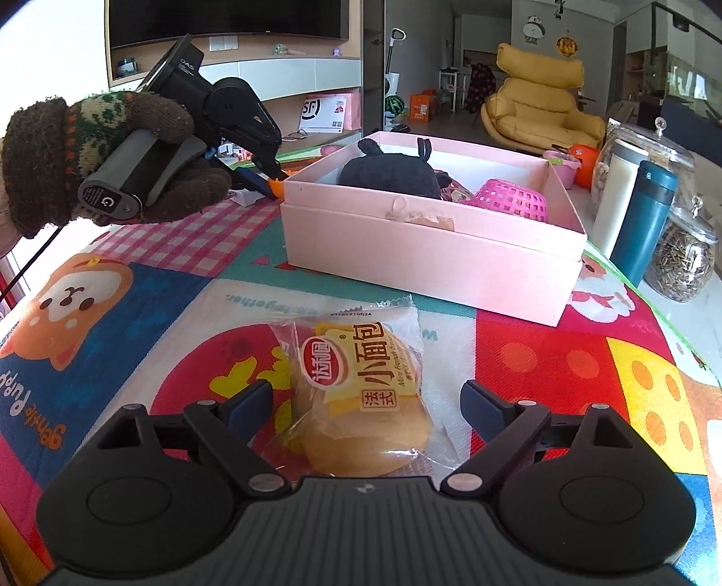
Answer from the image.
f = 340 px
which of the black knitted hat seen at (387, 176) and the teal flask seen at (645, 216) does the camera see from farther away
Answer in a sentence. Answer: The more distant is the teal flask.
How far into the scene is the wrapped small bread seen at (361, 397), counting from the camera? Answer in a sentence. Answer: It's roughly 11.4cm from the lens.
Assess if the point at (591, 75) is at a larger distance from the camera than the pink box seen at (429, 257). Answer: Yes.
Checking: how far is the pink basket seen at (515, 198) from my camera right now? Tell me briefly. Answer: Around 21.0cm.
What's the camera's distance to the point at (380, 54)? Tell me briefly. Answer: Approximately 203.5cm.
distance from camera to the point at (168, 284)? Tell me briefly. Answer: 23.6cm.
